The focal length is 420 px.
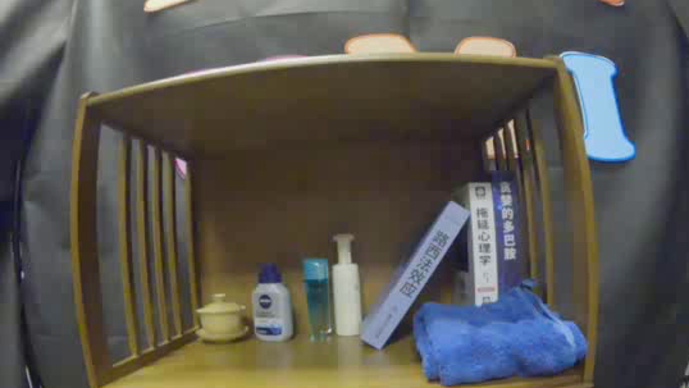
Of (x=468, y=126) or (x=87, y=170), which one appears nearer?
(x=87, y=170)

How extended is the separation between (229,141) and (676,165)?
1028 mm

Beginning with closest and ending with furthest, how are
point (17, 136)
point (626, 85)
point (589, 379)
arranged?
1. point (589, 379)
2. point (17, 136)
3. point (626, 85)

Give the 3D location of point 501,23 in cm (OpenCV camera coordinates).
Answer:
(35.1, -48.4, 87.1)

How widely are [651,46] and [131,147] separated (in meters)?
1.28

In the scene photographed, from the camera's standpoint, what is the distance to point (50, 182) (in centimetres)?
72.7

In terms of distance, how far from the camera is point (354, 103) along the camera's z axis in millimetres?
564

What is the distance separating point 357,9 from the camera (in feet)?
2.83

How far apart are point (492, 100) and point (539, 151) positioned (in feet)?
0.34

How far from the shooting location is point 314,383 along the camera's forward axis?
1.328 feet

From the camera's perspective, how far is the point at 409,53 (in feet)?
1.44

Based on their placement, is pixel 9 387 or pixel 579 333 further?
pixel 9 387

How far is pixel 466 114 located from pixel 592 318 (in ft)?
1.25

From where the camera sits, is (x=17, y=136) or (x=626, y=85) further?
(x=626, y=85)

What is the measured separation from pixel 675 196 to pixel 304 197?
2.940 feet

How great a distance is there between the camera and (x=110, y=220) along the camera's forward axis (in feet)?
2.48

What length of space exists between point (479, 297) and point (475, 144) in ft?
1.18

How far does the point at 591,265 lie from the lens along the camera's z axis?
37.7 cm

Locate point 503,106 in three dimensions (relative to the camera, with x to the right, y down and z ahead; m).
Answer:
(0.224, -0.154, 0.568)

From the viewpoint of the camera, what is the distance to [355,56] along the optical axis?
0.44 meters

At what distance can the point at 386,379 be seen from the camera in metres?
0.41

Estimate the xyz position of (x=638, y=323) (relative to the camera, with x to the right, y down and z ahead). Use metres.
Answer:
(0.719, 0.313, 0.792)

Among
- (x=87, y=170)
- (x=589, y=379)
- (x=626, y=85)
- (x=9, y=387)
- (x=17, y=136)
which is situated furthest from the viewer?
(x=626, y=85)
